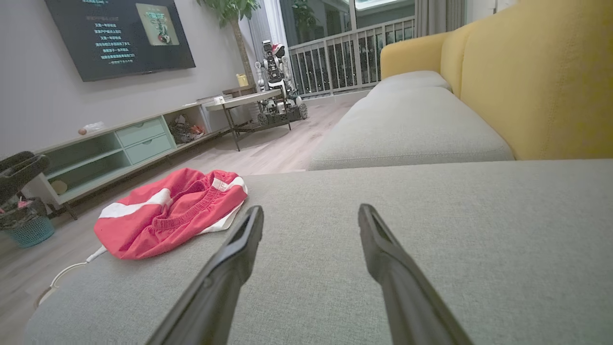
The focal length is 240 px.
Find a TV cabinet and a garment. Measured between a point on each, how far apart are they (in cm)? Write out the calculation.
TV cabinet: pixel (120, 148), depth ≈ 191.0 cm
Garment: pixel (167, 211), depth ≈ 42.8 cm
Offset in the image plane ≈ 134.1 cm
Depth offset = 191.0 − 42.8 = 148.2 cm
Straight-line distance = √(offset in the image plane² + depth offset²) = √(134.1² + 148.2²) = 199.9 cm
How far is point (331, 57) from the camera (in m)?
3.914
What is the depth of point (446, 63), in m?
1.930
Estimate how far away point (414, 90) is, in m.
1.337
